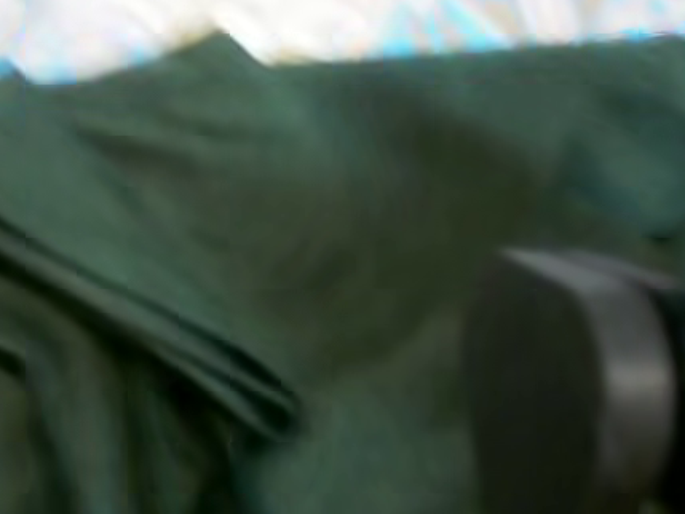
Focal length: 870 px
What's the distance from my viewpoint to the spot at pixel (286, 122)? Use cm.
25.8 cm

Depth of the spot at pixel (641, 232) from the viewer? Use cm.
31.8 cm

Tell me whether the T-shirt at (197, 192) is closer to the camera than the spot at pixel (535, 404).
nope

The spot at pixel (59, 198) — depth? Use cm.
21.6 cm

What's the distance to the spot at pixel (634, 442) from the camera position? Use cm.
7.7 cm

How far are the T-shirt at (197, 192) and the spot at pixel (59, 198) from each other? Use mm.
38 mm

